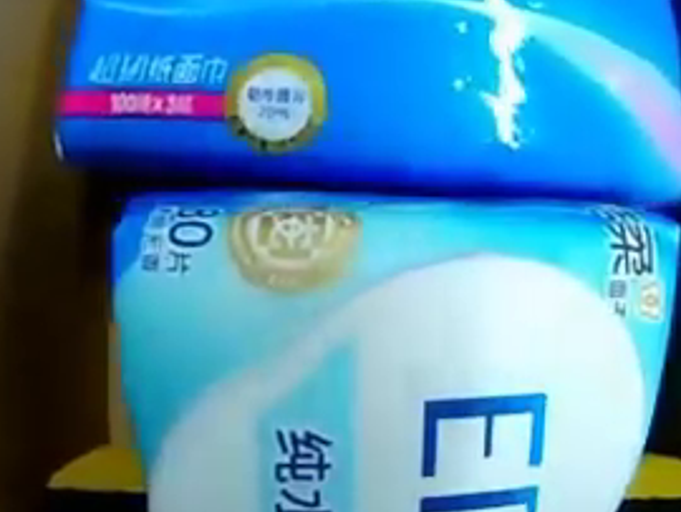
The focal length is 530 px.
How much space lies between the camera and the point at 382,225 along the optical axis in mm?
76

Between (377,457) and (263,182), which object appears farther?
(263,182)

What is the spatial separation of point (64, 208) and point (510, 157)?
103mm

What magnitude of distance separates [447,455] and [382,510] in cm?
1.2

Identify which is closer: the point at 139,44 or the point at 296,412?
the point at 296,412

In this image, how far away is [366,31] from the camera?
0.09 meters

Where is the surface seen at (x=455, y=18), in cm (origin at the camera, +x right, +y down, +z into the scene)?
(2.1, -4.3, 8.9)

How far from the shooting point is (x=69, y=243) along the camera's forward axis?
0.12 m

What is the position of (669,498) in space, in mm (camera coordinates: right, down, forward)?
(57, 44, 73)

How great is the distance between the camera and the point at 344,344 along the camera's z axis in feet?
0.23

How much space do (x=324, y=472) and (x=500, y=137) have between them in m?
0.06

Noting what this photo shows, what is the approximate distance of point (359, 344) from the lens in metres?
0.07

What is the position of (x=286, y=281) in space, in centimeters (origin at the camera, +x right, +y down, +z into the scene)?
(-0.8, 0.4, 7.5)

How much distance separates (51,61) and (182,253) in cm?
6.5

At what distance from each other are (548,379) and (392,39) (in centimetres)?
6.3

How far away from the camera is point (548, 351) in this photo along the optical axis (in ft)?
0.22

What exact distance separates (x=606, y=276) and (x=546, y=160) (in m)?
0.03

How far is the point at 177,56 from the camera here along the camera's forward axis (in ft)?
0.30

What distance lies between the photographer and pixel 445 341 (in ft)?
0.22

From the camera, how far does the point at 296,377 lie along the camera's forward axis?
6.9cm
